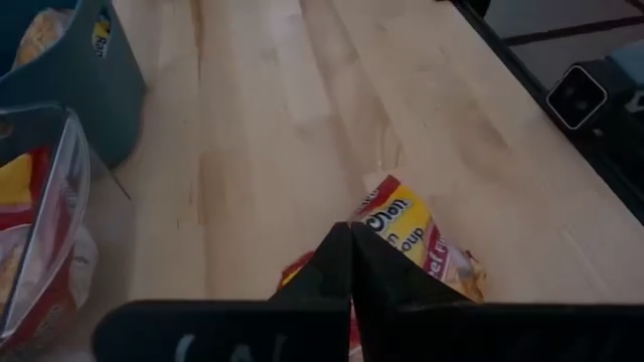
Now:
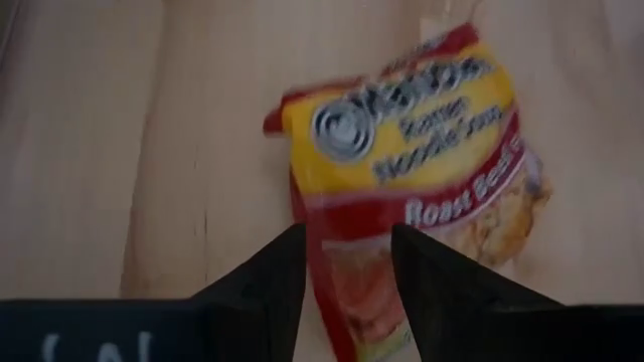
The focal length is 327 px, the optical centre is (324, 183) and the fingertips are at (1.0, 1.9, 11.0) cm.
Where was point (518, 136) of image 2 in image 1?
[440, 241]
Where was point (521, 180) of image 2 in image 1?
[454, 272]
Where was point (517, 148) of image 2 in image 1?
[443, 250]
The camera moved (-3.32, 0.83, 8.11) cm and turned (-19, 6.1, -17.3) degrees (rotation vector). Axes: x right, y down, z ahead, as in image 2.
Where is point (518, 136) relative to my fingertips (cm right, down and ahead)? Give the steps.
Match in image 1: (440, 241)
Lens distortion: small
With the camera's turn undone = (440, 241) rotated by (19, -6.1, 17.3) degrees = (395, 158)
Shift in x = 395 - 518 = -123 px
Pixels from centre = 395 - 324 = 71 px
Depth = (focal length · move right - pixels from centre · move ahead) / shift = (327 · (-3.32) - 71 · 8.11) / (-123) = (-1085.64 - 575.81) / (-123) = -1661.45 / (-123) = 13.5 cm
Right of the camera = (x - centre x) · depth / focal length = (518 - 324) · 13.5 / 327 = 8.0 cm
Down from the camera = (y - centre y) · depth / focal length = (136 - 183) · 13.5 / 327 = -1.9 cm
Offset = (right, down, depth) - fingertips = (8.0, -1.9, 13.5) - (1.0, 1.9, 11.0) = (7.0, -3.8, 2.5) cm
Is that point where the fingertips would close? no
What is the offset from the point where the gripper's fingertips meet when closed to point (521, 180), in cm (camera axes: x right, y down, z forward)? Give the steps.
Match in image 1: (454, 272)
Lens distortion: small
With the camera's turn undone = (454, 272) rotated by (19, -6.1, 17.3) degrees = (396, 189)
Shift in x = 396 - 521 = -125 px
Pixels from centre = 396 - 324 = 72 px
Depth = (focal length · move right - pixels from centre · move ahead) / shift = (327 · (-3.32) - 72 · 8.11) / (-125) = (-1085.64 - 583.92) / (-125) = -1669.56 / (-125) = 13.4 cm
Right of the camera = (x - centre x) · depth / focal length = (521 - 324) · 13.4 / 327 = 8.1 cm
Down from the camera = (y - centre y) · depth / focal length = (180 - 183) · 13.4 / 327 = -0.1 cm
Offset = (right, down, depth) - fingertips = (8.1, -0.1, 13.4) - (1.0, 1.9, 11.0) = (7.1, -2.0, 2.4) cm
Is that point where the fingertips would close? no
